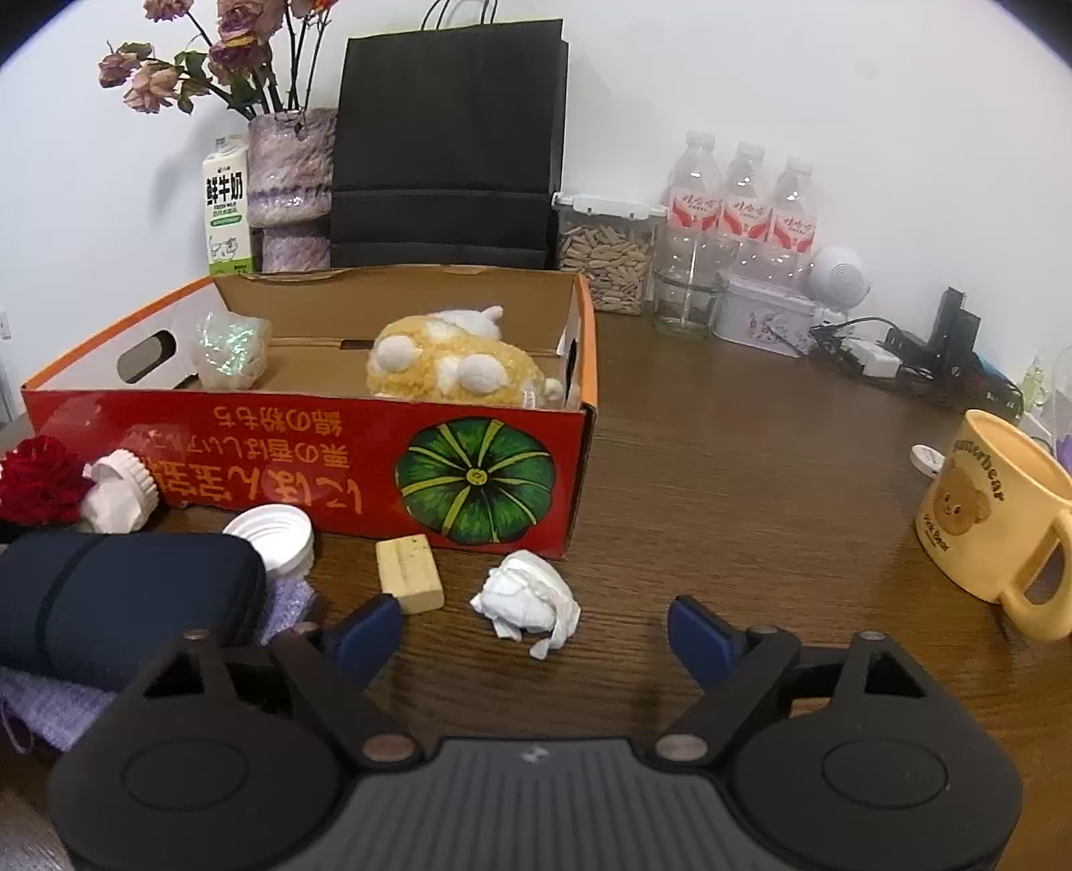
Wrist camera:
Which would the camera see as farther away: the yellow-and-white plush toy or the small yellow block?
1: the yellow-and-white plush toy
2: the small yellow block

1: the yellow-and-white plush toy

open gripper how much for the small yellow block?

21 mm

